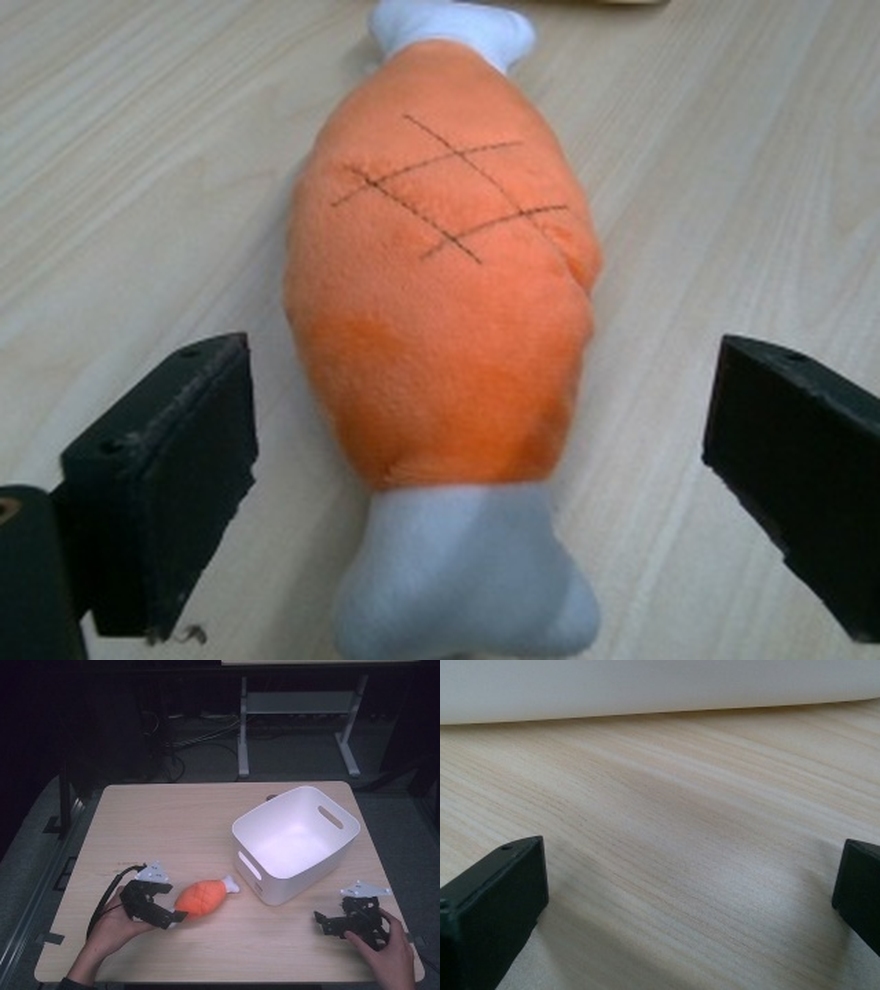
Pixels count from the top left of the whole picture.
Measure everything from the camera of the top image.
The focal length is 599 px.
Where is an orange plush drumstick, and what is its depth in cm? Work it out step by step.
Position in the image: (438, 295)
Edge pixels: (292, 330), (589, 330)
Size in pixels = 589 - 292 = 297 px
True size ≈ 6.7 cm
Distance = focal length · true size / size in pixels = 599 · 6.7 / 297 = 13.5 cm
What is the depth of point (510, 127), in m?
0.15
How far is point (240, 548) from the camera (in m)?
0.15
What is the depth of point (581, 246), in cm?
14.3
